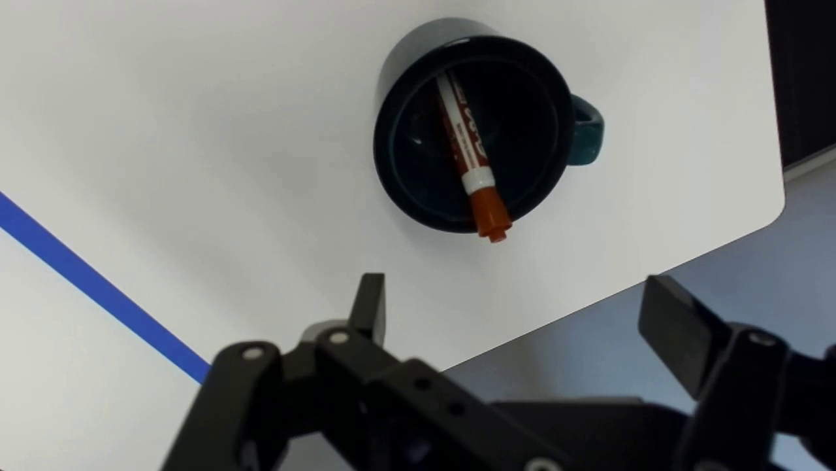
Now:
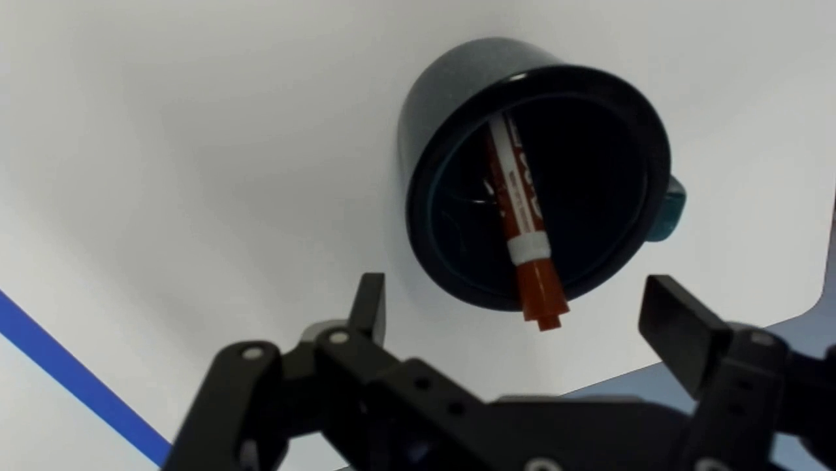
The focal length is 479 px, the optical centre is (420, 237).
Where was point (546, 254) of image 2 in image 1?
[490, 183]
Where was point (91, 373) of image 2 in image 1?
[165, 329]
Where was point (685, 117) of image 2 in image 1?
[618, 62]
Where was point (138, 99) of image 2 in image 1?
[174, 103]
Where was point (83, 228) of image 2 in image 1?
[146, 210]
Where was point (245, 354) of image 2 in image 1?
on the gripper
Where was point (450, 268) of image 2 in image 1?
[417, 202]
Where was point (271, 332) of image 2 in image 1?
[300, 282]
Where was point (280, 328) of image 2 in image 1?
[307, 278]
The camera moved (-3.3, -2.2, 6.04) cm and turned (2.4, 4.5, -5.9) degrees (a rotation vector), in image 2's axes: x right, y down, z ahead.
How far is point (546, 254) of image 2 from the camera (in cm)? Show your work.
Same point in image 1: (490, 183)
Lens distortion: small
Without the rotation = (490, 183) rotated by (-2.4, -4.5, 5.9) degrees = (456, 209)
Disparity in x = 456 − 546 = -90 px
Pixels from centre = 456 − 420 = 36 px
Depth = (focal length × move right − pixels from centre × move ahead) / disparity = (479 × (-3.3) − 36 × 6.04) / (-90) = (-1580.7 − 217.44) / (-90) = -1798.14 / (-90) = 20.0 cm
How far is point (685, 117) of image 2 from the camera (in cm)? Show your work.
Same point in image 1: (618, 62)
Lens distortion: small
Without the rotation = (618, 62) rotated by (-2.4, -4.5, 5.9) degrees = (588, 108)
Disparity in x = 588 − 685 = -97 px
Pixels from centre = 588 − 420 = 168 px
Depth = (focal length × move right − pixels from centre × move ahead) / disparity = (479 × (-3.3) − 168 × 6.04) / (-97) = (-1580.7 − 1014.72) / (-97) = -2595.42 / (-97) = 26.8 cm
